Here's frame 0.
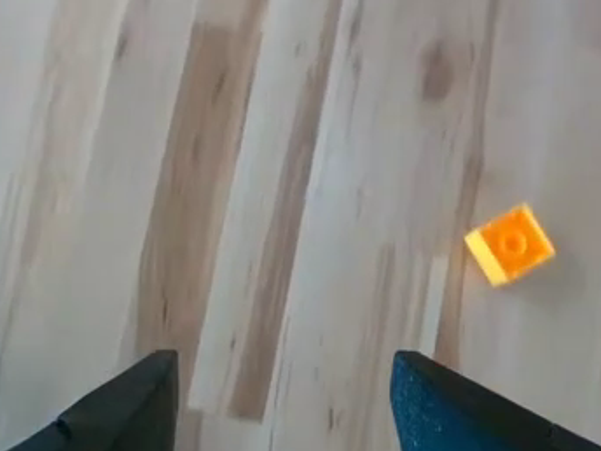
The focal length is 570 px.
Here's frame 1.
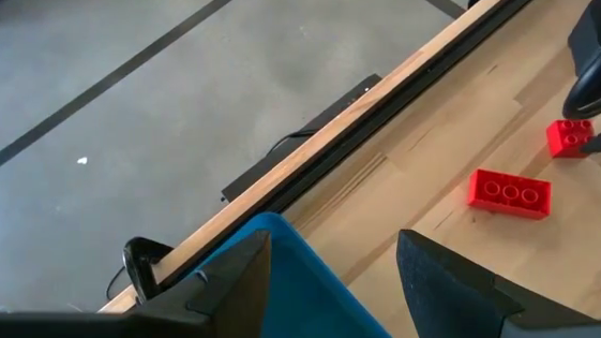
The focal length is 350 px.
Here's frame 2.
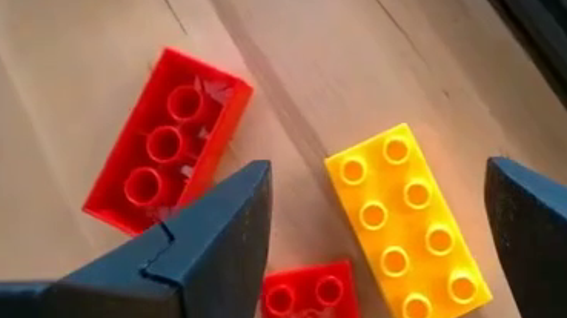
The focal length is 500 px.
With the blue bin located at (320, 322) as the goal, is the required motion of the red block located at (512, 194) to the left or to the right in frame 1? left
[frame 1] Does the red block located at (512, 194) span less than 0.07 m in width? yes
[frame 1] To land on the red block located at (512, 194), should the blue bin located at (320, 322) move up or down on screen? up
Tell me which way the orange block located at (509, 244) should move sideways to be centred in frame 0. left
